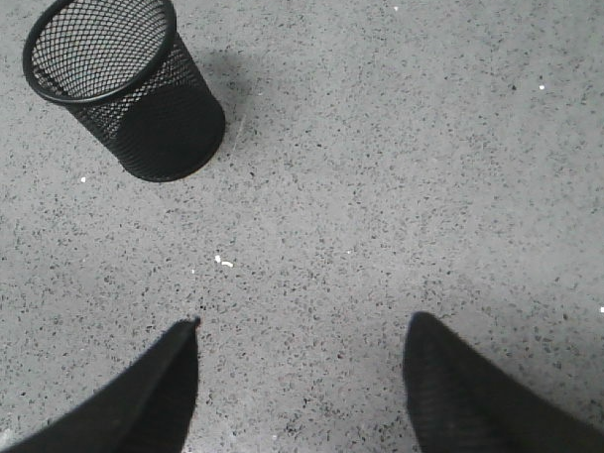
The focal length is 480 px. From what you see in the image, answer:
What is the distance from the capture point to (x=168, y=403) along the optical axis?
0.301ft

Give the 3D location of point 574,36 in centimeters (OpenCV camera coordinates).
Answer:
(18.4, -12.9, 32.8)

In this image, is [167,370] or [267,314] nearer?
[167,370]

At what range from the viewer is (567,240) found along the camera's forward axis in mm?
277

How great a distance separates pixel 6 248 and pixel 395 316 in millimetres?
267

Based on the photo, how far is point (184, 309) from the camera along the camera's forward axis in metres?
0.300

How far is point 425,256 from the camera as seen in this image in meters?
0.287

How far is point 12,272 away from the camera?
1.088 ft

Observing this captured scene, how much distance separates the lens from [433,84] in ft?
1.092

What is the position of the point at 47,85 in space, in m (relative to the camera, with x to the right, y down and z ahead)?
(-0.143, -0.079, 0.275)

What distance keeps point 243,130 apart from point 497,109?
6.74 inches

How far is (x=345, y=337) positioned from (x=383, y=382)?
3.1 cm

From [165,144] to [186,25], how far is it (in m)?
0.143

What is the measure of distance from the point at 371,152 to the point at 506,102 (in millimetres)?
93

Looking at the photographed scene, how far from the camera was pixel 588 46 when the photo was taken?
323 mm

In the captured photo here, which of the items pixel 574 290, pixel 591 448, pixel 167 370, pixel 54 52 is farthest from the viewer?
pixel 54 52

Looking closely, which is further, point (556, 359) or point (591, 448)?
point (556, 359)

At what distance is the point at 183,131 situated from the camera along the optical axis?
30.5cm

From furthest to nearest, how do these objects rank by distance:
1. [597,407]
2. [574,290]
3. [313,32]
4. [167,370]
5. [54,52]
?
[313,32] > [54,52] > [574,290] > [597,407] > [167,370]

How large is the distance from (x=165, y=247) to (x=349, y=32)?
0.207 metres

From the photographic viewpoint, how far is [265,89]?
0.356 m

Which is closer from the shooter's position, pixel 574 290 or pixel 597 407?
pixel 597 407

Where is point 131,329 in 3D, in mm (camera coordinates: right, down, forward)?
(-105, 63, 301)
